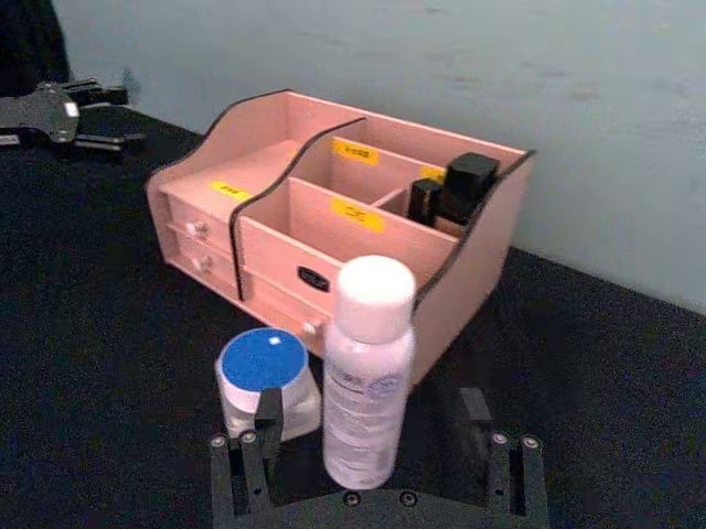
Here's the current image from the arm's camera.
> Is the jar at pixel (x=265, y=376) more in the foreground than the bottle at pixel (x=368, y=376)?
no
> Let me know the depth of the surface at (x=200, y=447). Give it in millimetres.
276 millimetres
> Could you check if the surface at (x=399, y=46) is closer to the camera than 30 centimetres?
no
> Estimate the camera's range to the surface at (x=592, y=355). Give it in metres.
0.357 metres
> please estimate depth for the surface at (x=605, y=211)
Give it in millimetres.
428 millimetres
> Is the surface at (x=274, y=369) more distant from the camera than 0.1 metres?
yes
